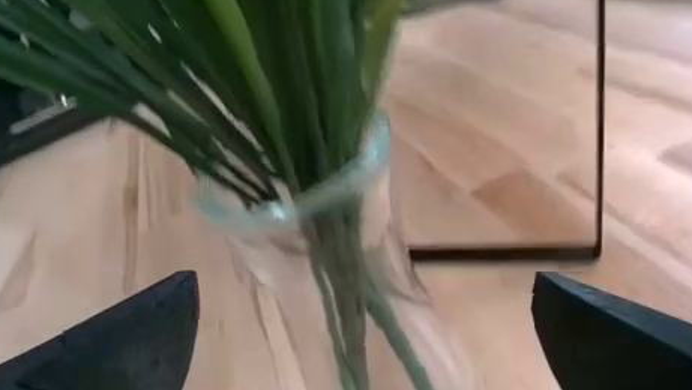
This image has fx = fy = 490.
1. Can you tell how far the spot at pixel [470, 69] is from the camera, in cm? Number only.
42.3
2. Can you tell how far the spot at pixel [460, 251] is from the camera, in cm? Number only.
26.1
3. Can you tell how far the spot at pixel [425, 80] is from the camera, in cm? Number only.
43.4
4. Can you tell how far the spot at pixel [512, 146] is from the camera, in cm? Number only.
32.1
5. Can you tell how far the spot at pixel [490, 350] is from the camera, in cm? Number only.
21.1
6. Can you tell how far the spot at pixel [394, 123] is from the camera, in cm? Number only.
39.2
